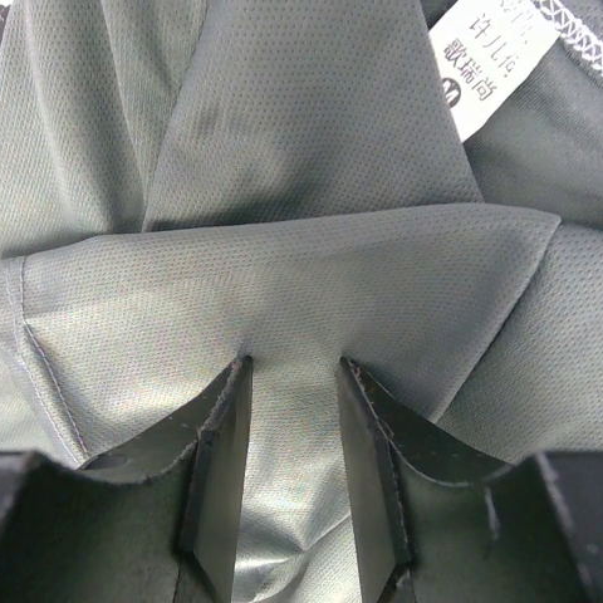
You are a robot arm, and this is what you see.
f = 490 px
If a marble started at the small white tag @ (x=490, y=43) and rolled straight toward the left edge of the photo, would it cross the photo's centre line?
yes

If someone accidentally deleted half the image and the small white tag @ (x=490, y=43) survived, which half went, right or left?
left

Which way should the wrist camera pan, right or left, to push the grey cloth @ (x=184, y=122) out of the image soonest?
right

